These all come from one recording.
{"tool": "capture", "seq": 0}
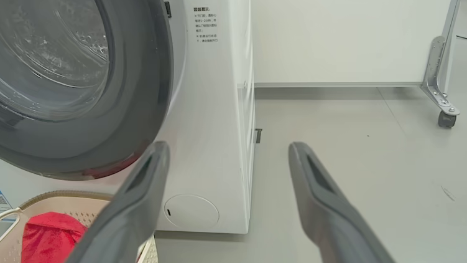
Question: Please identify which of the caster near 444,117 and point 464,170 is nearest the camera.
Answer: point 464,170

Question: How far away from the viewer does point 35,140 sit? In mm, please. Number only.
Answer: 460

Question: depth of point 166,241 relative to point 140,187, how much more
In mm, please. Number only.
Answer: 539

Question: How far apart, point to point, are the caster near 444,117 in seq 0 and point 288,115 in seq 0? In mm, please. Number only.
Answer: 440

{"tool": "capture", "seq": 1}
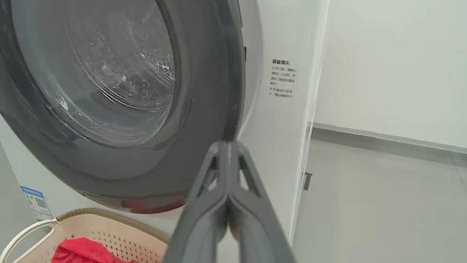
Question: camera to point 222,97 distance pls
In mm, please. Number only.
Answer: 328

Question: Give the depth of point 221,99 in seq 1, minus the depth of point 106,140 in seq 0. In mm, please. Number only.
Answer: -111

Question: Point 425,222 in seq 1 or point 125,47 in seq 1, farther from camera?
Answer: point 425,222 in seq 1

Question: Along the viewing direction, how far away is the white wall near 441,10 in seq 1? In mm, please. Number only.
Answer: 749

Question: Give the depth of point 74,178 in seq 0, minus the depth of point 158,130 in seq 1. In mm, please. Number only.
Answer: 81

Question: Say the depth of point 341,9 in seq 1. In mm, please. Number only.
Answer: 818

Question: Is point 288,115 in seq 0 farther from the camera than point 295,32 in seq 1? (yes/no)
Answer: Yes

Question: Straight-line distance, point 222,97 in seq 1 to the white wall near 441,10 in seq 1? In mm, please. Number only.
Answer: 713

